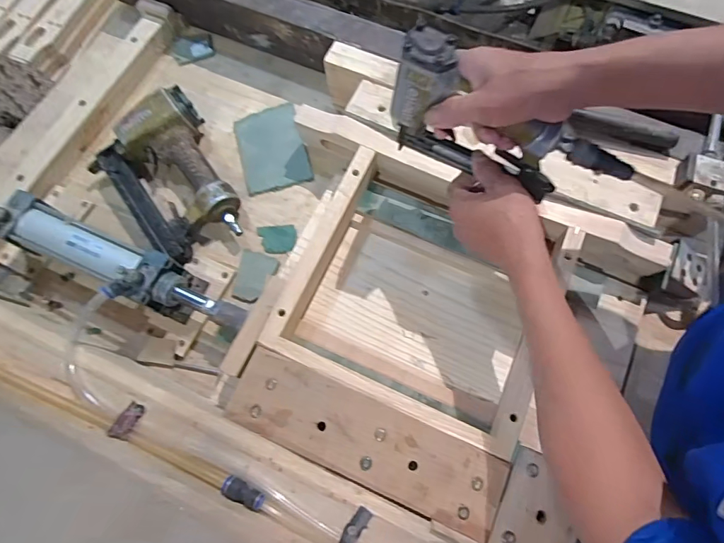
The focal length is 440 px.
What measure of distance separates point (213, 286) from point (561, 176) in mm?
453

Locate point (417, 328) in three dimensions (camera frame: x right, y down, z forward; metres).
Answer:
(0.068, 0.069, 0.523)

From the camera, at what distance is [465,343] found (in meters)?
0.515

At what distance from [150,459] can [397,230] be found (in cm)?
36.0

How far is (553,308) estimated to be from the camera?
0.375m

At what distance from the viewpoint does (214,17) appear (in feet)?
2.184

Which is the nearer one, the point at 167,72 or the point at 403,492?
the point at 403,492

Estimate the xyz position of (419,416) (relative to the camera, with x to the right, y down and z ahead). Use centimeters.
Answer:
(6.0, 14.8, 44.2)

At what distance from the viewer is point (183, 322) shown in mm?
552

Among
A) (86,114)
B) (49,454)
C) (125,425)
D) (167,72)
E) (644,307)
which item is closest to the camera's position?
(49,454)

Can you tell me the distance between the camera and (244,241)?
591 mm

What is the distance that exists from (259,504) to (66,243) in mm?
369

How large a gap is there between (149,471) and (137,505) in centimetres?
4.6

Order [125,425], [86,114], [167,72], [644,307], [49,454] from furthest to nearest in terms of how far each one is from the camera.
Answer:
[167,72] → [86,114] → [644,307] → [125,425] → [49,454]

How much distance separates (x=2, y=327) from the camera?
0.484 metres

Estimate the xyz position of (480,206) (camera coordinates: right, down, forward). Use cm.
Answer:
(11.6, -6.3, 41.9)

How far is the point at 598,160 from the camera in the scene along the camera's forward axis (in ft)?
1.355

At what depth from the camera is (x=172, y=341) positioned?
0.544 m

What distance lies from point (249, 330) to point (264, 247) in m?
0.143

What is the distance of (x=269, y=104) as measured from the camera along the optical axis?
2.181 ft

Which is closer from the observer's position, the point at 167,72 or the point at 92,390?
the point at 92,390

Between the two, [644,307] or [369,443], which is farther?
[644,307]

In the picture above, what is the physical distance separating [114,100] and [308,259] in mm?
410
